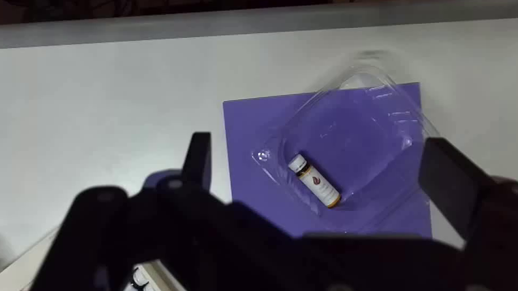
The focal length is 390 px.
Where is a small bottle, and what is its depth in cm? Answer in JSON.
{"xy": [303, 168], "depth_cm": 50.8}
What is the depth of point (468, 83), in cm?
51.7
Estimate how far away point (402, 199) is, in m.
0.518
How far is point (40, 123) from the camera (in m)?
0.540
